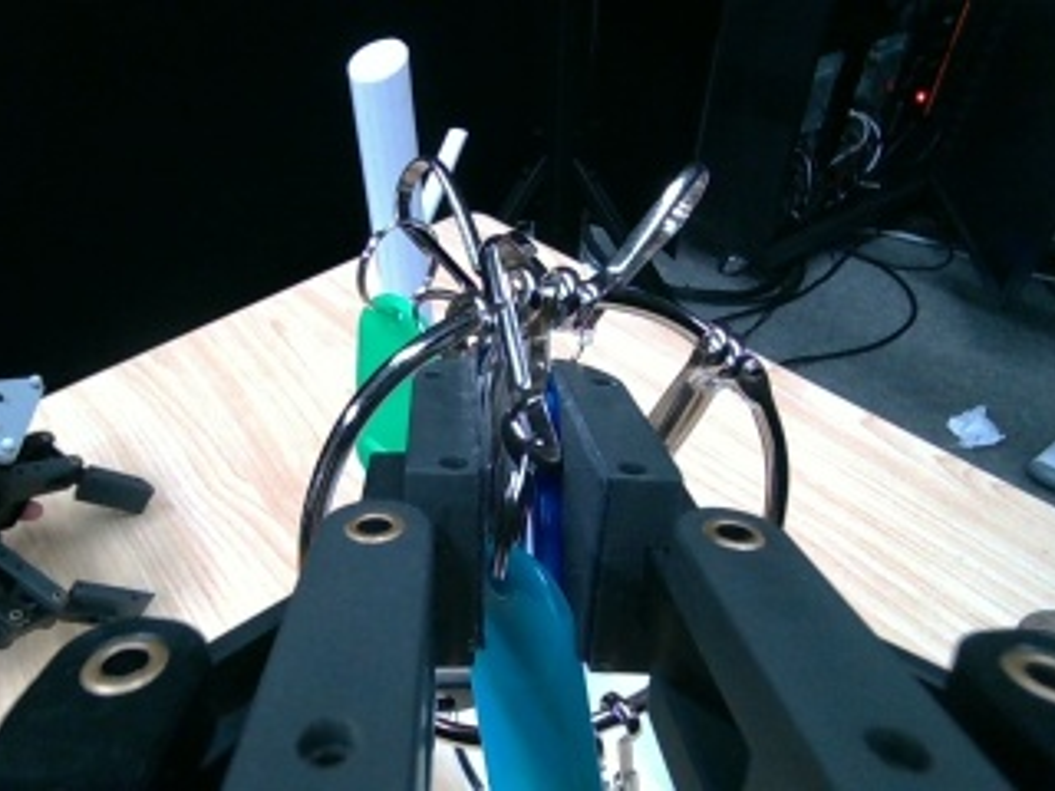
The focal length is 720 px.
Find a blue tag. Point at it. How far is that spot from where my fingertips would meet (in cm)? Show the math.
Where the fingertips would meet: pixel (509, 450), depth ≈ 11.2 cm
Blue tag: pixel (522, 650), depth ≈ 8.9 cm
Ahead = object depth − fingertip depth = 8.9 − 11.2 = -2.3 cm
Right of the fingertips ≈ 0.0 cm
Down from the fingertips ≈ 2.3 cm
Straight-line distance = √(ahead² + right² + down²) = √((-2.3)² + 0.0² + 2.3²) = 3.3 cm
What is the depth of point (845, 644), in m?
0.058
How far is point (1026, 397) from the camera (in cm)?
135.5
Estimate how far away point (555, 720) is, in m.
0.088
